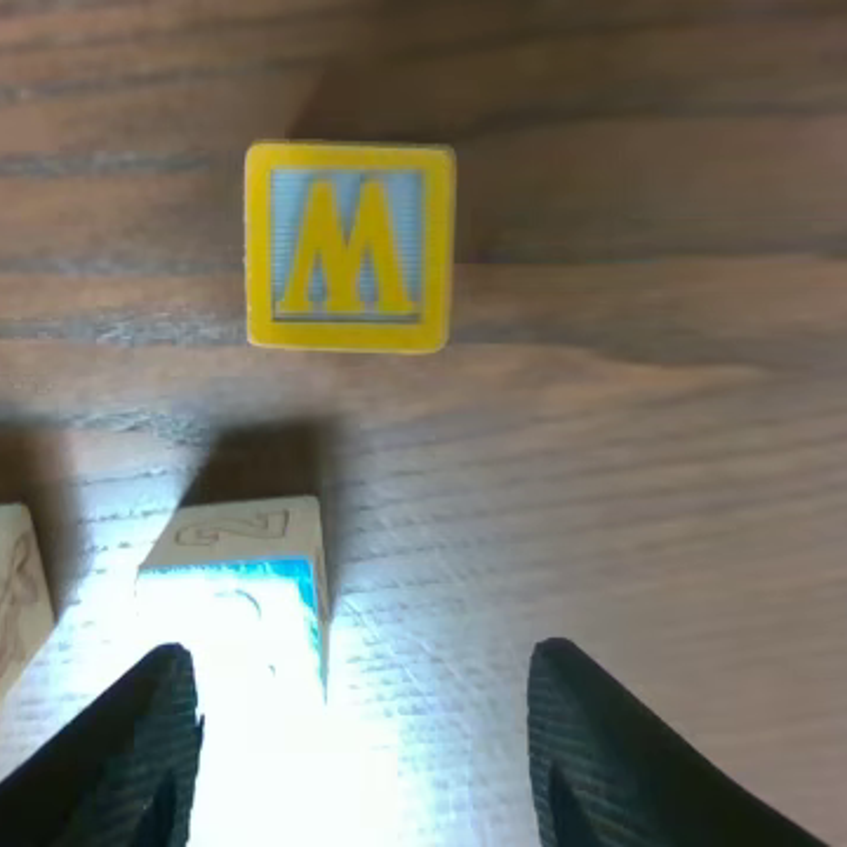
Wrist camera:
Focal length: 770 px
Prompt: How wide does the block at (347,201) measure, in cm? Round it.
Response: 3

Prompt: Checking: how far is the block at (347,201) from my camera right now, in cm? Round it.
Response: 11

